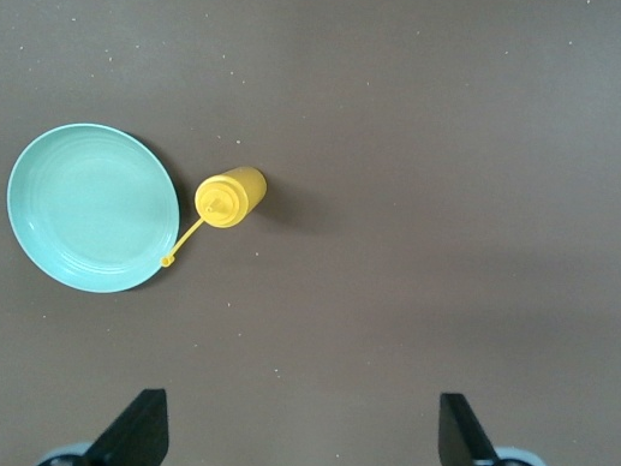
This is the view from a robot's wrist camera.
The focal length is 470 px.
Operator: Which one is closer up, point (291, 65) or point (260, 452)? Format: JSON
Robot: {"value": "point (291, 65)"}
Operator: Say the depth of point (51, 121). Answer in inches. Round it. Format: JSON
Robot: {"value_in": 22}
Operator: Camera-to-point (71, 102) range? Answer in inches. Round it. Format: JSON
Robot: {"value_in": 22}
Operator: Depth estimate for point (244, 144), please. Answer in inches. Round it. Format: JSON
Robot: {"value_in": 22}
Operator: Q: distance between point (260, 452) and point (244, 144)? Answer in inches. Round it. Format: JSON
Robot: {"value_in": 16}
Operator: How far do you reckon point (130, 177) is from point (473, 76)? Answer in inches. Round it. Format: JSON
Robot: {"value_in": 16}
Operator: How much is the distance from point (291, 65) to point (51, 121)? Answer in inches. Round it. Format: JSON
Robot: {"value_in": 11}
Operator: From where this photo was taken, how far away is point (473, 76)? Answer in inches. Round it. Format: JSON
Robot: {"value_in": 20}
